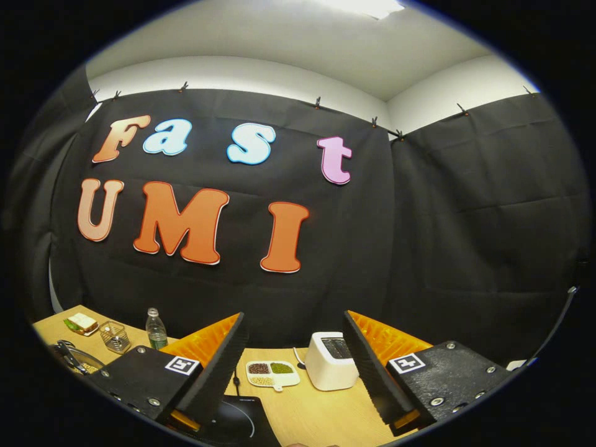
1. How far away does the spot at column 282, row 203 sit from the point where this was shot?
73.7 cm
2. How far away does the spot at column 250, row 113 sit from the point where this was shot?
77.3 cm
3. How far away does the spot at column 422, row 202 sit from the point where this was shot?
76.9 cm
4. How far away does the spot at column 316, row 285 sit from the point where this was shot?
74.8 cm
